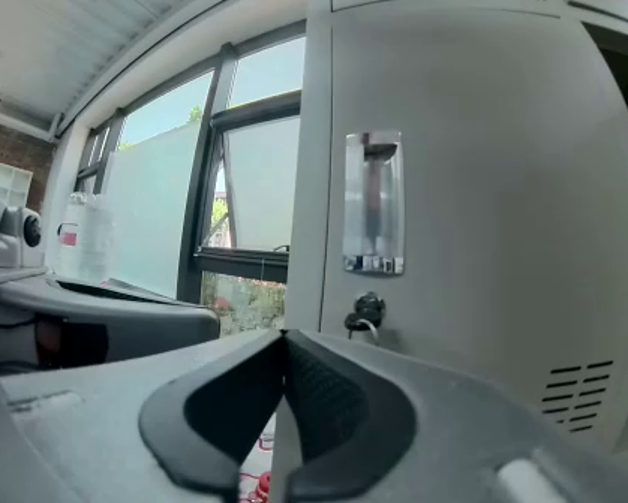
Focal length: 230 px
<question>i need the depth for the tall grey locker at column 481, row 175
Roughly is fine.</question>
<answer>134 mm.</answer>
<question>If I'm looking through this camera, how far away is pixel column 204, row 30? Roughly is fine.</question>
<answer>1007 mm.</answer>
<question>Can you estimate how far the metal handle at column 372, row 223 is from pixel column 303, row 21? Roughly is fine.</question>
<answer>1710 mm.</answer>
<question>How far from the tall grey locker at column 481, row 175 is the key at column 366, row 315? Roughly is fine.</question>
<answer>124 mm.</answer>
